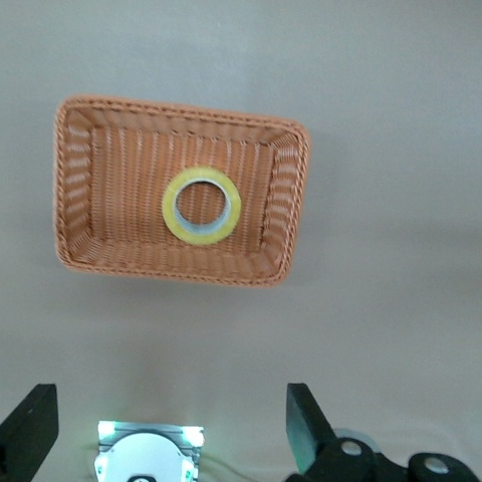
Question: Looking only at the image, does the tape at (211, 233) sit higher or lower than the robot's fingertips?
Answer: Higher.

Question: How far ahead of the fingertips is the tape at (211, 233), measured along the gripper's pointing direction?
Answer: 16.6 in.

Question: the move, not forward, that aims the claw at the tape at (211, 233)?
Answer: Right 1.2 in, up 1.7 in.

